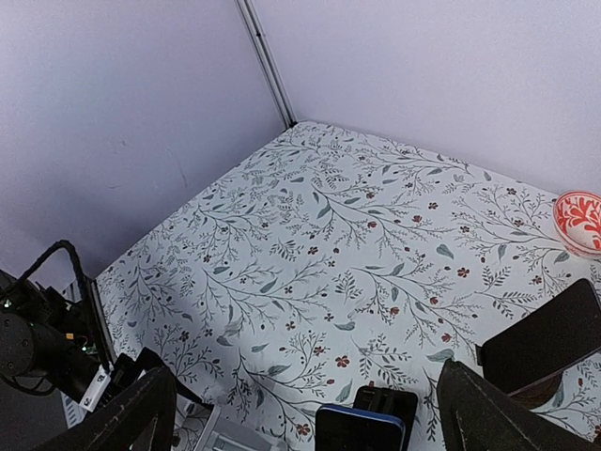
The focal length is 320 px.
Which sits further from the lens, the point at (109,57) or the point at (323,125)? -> Comparing the point at (109,57) and the point at (323,125), the more distant object is the point at (323,125).
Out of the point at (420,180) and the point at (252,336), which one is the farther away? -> Of the point at (420,180) and the point at (252,336), the camera is farther from the point at (420,180).
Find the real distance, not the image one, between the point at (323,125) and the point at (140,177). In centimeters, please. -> The real-world distance between the point at (323,125) and the point at (140,177) is approximately 49.3 cm.
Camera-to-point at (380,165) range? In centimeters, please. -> In this image, the depth of the point at (380,165) is roughly 62.0 cm.
